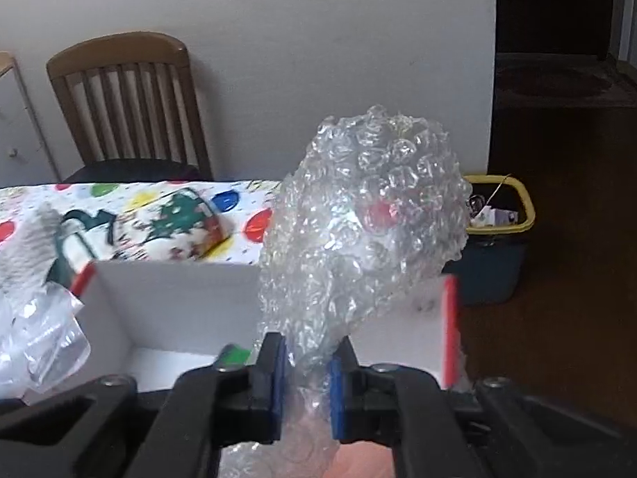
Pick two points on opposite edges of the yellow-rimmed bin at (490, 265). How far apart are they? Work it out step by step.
True size ≈ 35.9 cm
Opposite edges: (475, 304), (505, 176)
Apparent size = √((505 − 475)² + (304 − 176)²) = 131 px
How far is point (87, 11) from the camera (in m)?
1.166
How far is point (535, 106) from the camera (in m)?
2.214
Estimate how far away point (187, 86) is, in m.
1.166
